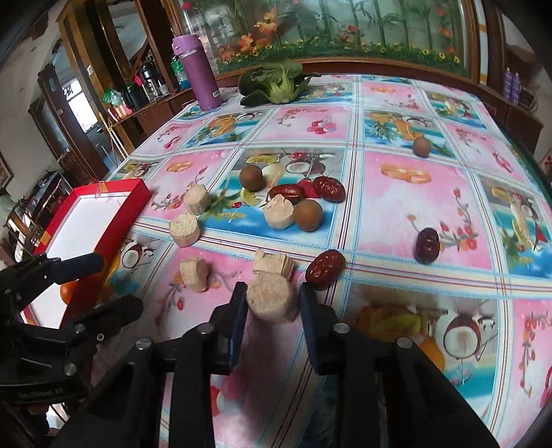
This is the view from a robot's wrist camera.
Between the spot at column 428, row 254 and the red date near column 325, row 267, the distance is seven centimetres.
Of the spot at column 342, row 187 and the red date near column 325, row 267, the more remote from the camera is the spot at column 342, row 187.
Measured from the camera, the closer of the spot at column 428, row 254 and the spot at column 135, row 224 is the spot at column 428, row 254.
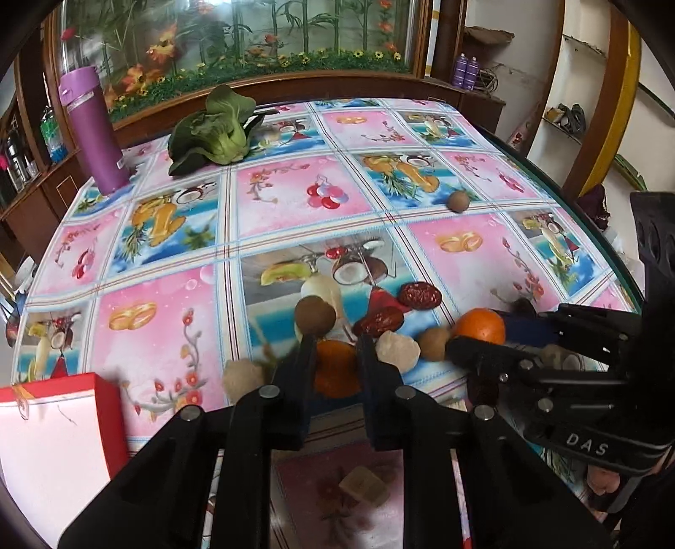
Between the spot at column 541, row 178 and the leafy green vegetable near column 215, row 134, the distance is fifty-three centimetres.
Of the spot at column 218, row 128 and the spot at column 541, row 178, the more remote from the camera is the spot at column 541, row 178.
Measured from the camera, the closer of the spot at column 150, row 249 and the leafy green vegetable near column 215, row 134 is the spot at column 150, row 249.
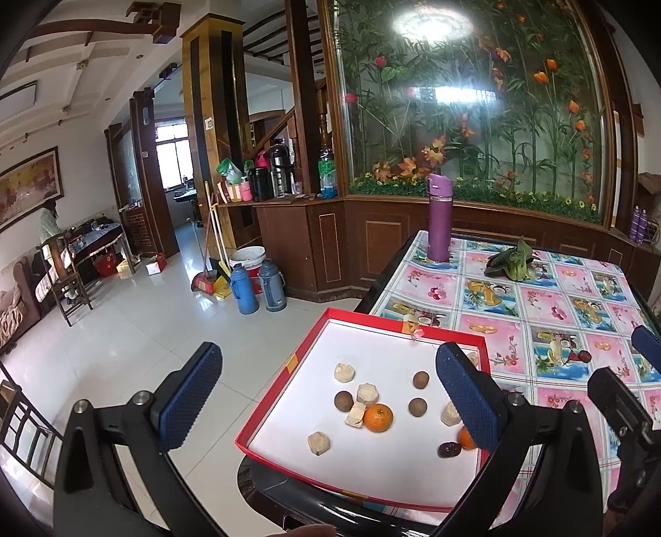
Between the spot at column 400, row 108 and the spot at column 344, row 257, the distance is one hundred five centimetres.
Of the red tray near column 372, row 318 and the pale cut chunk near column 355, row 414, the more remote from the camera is the red tray.
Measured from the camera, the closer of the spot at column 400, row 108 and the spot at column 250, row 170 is the spot at column 400, row 108.
